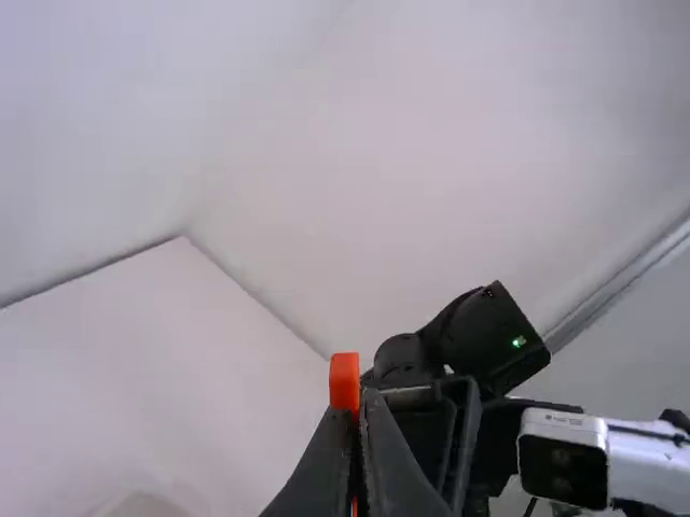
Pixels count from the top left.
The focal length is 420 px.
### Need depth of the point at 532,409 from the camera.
24.2cm

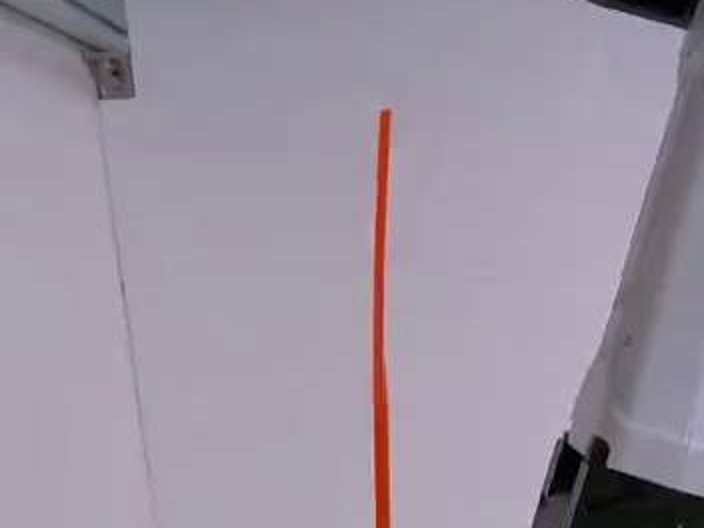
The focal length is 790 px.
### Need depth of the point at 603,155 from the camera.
78.6cm

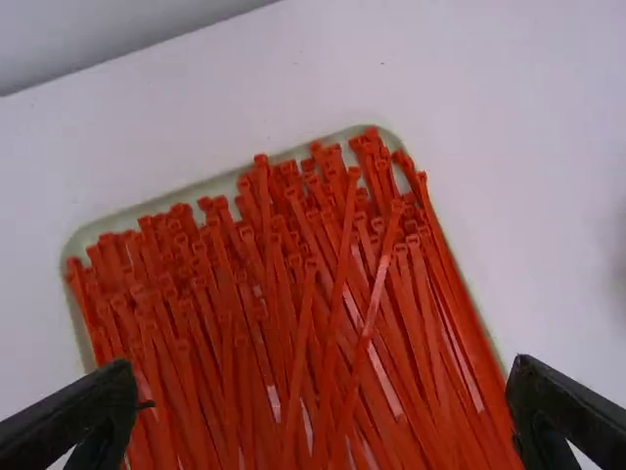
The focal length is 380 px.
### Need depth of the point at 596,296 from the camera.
27.4cm

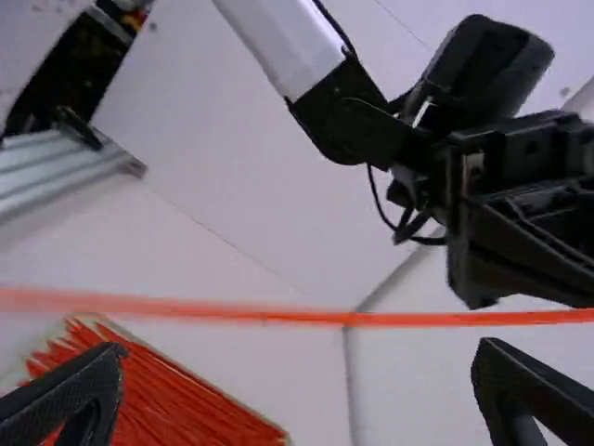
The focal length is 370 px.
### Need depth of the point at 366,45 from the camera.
72.2cm

